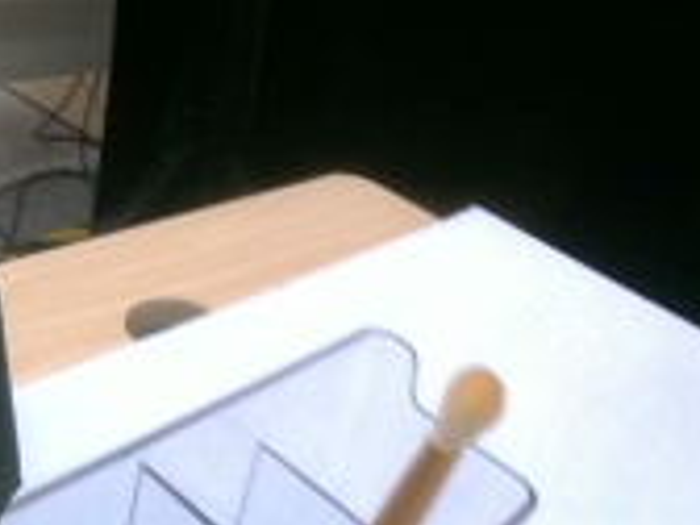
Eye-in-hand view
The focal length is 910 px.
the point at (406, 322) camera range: 45 cm
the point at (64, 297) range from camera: 43 cm
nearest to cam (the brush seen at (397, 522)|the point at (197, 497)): the brush seen at (397, 522)
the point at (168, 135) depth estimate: 147 cm
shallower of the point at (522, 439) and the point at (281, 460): the point at (281, 460)
